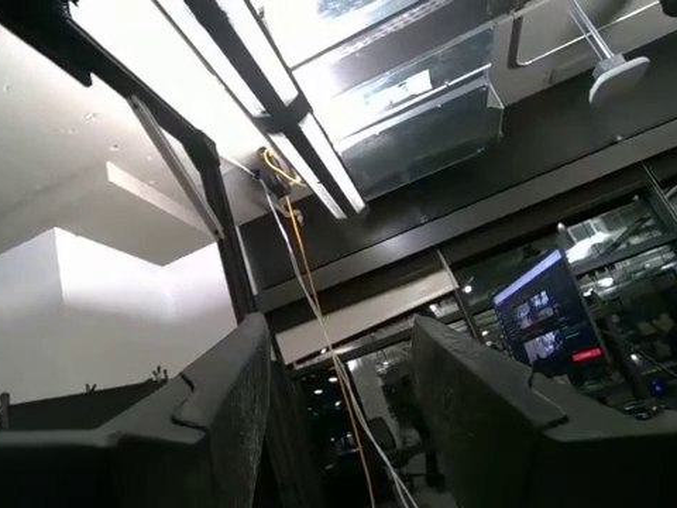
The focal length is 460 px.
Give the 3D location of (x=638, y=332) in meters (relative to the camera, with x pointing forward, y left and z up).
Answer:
(3.521, -2.204, -0.580)

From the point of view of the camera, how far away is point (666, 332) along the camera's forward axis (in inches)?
136.45

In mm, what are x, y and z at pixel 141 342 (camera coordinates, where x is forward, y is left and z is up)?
(3210, 1431, -639)

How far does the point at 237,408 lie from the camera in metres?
0.071

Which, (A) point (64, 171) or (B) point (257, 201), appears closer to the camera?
(A) point (64, 171)

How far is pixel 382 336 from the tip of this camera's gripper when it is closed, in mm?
3712

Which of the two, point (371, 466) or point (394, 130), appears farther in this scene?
point (371, 466)

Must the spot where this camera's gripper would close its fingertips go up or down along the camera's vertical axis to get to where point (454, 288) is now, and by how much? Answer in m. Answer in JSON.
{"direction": "down", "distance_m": 0.252}

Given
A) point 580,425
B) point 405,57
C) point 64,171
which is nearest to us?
point 580,425

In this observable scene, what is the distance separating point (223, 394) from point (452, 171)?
3.886m

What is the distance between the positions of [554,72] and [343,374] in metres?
2.938

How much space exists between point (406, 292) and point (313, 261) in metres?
0.807

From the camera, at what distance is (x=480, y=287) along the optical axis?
12.160 feet

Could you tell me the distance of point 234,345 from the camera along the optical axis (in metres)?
0.086

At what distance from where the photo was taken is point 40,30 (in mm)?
531

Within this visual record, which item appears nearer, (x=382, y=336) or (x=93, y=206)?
(x=93, y=206)

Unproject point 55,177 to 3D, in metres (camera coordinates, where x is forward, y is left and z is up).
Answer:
(2.869, 1.868, 0.508)

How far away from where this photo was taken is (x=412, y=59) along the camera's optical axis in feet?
7.882

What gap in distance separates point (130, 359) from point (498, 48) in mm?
3369

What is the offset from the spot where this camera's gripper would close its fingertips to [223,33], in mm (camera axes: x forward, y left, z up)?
(1067, 306, 599)

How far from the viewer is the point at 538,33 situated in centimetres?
324.0

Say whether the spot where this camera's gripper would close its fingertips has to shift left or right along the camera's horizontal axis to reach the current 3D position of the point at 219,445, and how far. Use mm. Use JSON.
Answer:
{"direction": "left", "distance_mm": 19}

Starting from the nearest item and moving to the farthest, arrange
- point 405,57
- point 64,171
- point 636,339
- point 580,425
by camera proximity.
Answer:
point 580,425, point 405,57, point 64,171, point 636,339

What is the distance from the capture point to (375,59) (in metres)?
2.335

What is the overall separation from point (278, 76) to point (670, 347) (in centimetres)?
347.7

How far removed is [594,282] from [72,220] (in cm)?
397.2

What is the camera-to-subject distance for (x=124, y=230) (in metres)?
3.428
